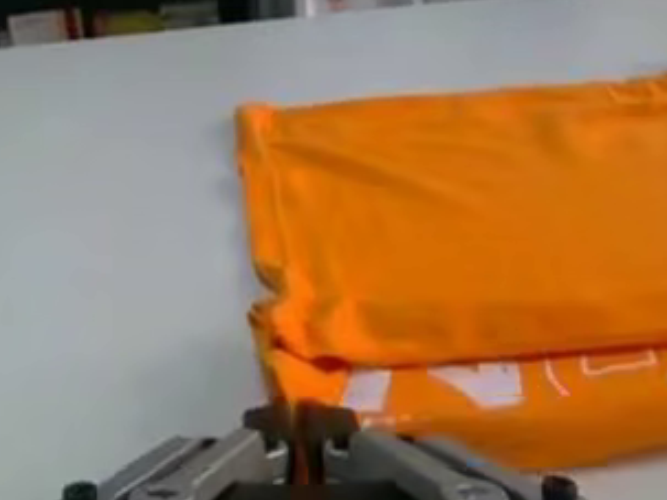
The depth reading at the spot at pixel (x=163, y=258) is 34.3 cm.
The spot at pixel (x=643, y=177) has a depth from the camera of 40.0 cm.
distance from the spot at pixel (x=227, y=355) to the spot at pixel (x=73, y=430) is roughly 6.5 cm
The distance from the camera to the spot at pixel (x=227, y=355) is 28.3 cm.
